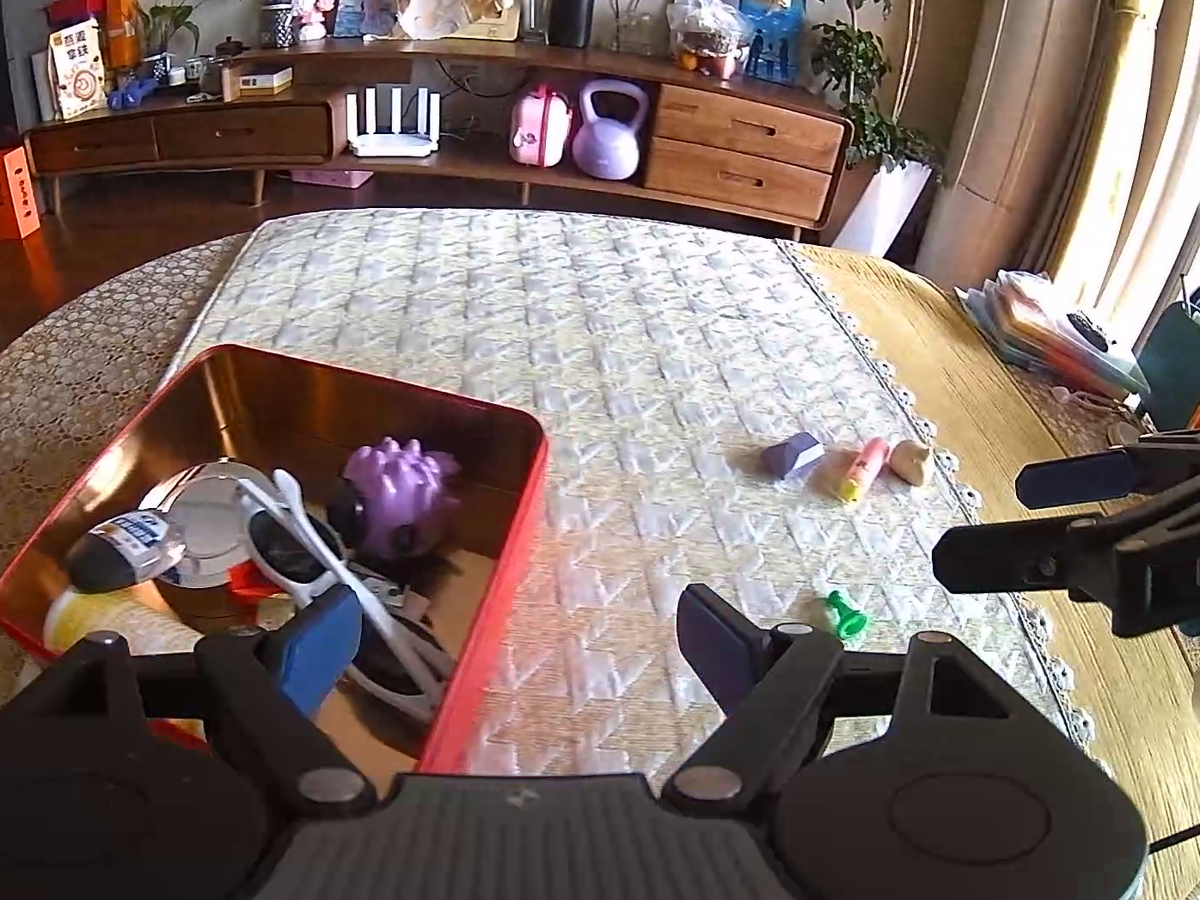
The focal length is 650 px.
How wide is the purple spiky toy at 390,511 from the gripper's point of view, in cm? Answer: 5.0 cm
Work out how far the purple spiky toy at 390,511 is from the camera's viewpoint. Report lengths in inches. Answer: 9.9 in
